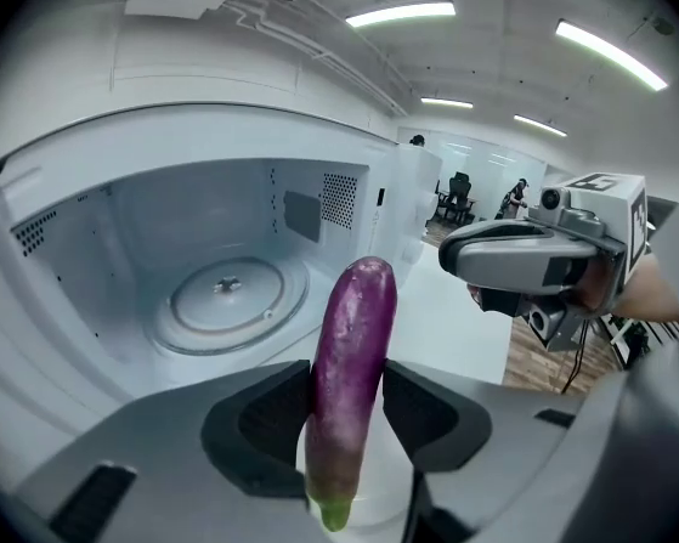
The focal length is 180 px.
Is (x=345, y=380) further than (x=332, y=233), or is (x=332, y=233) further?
(x=332, y=233)

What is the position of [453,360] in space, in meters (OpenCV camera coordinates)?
(0.172, 0.135, 0.233)

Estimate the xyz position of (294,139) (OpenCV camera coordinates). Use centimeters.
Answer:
(-3.3, -9.6, 11.5)

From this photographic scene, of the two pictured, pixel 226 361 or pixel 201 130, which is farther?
pixel 226 361

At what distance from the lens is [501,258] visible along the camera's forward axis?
0.273 feet

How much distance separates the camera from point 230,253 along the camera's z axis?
340 millimetres

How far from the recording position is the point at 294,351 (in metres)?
0.231

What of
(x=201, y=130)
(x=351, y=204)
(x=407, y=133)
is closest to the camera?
(x=201, y=130)

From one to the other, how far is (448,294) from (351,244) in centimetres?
27.6

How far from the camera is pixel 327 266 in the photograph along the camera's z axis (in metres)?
0.297

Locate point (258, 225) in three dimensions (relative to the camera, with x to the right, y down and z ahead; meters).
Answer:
(-0.180, -0.102, 0.384)

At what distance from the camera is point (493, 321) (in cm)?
30.4

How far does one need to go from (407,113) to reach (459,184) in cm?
294.2

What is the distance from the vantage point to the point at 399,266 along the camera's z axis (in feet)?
0.928

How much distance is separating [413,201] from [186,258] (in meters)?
0.395

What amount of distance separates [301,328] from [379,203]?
7.46 inches

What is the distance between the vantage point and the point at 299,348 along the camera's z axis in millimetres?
237

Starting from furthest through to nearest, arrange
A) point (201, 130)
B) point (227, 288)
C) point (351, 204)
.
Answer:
1. point (227, 288)
2. point (351, 204)
3. point (201, 130)

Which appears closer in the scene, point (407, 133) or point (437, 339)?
point (437, 339)

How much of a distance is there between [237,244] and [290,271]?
0.508ft

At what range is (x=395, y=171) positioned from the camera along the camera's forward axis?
207 millimetres

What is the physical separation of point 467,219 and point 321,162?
507.9 centimetres

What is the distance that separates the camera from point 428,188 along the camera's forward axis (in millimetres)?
233
